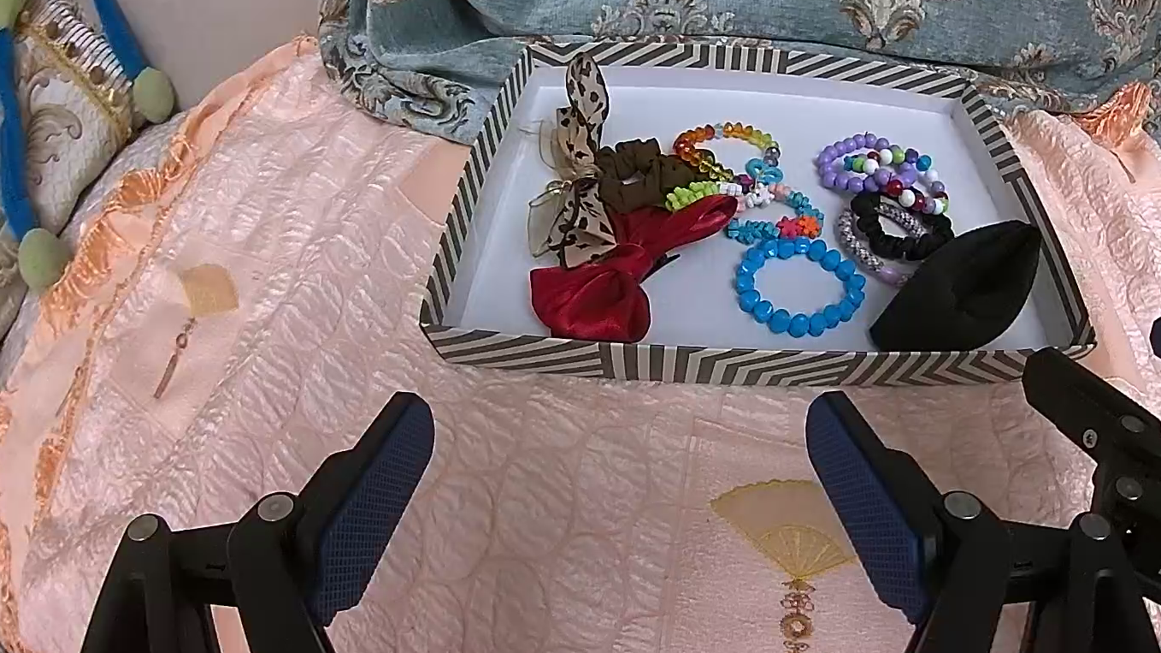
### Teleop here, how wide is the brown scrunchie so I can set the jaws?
4.8 cm

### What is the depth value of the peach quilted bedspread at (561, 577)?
16.9 cm

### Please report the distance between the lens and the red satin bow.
23.3 cm

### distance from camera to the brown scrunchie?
28.5 cm

